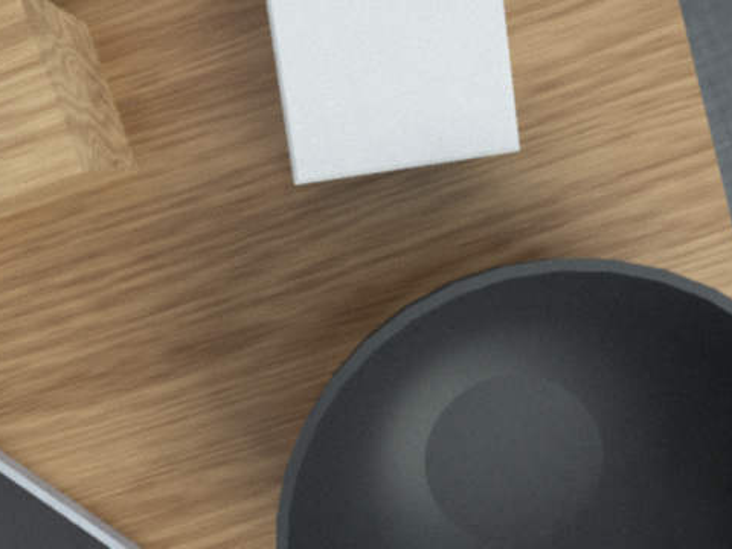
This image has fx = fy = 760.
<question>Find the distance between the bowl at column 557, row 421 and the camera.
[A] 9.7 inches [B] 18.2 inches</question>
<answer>[A]</answer>
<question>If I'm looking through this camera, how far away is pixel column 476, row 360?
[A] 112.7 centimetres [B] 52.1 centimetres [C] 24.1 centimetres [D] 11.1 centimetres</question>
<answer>[C]</answer>
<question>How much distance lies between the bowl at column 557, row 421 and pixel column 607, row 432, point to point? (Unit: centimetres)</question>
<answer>1.6 centimetres</answer>
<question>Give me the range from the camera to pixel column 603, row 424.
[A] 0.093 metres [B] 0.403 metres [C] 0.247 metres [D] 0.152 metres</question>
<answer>[C]</answer>
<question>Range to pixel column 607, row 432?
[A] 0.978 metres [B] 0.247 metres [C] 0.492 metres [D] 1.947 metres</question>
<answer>[B]</answer>
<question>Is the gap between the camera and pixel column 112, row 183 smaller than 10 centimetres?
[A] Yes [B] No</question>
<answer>[B]</answer>
